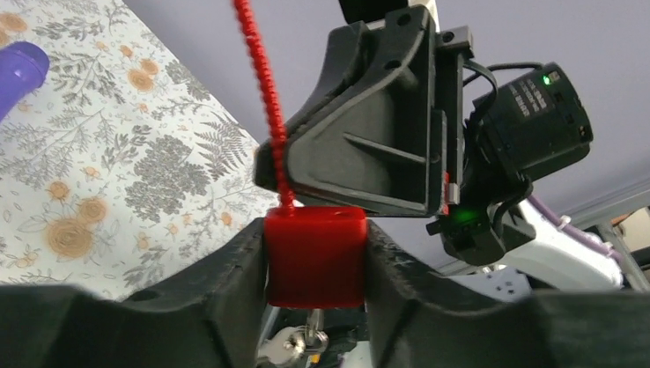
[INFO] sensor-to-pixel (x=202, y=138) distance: 0.608 m.
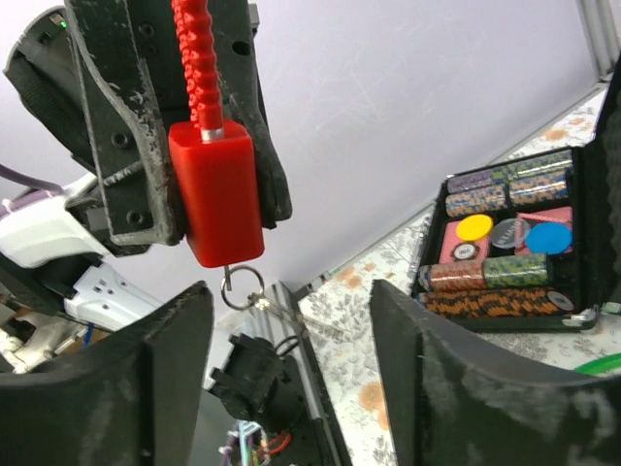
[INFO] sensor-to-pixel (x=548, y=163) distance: 0.590 m.
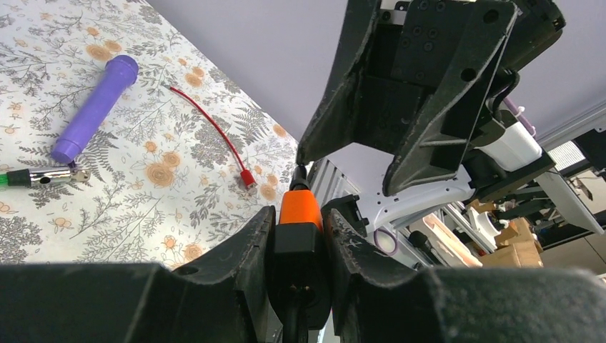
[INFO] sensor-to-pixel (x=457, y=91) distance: 0.162 m.
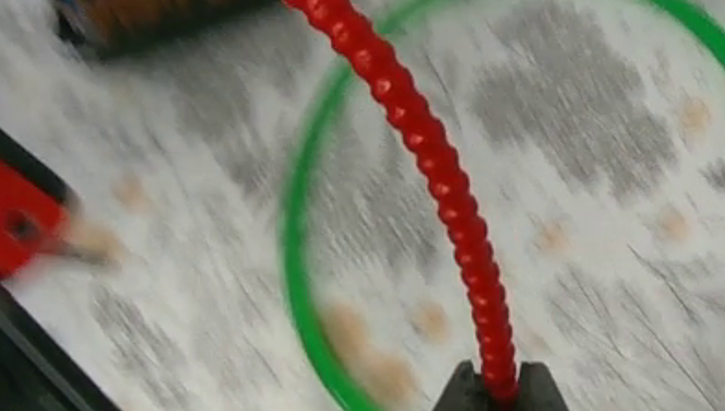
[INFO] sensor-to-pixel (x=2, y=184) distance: 0.181 m.
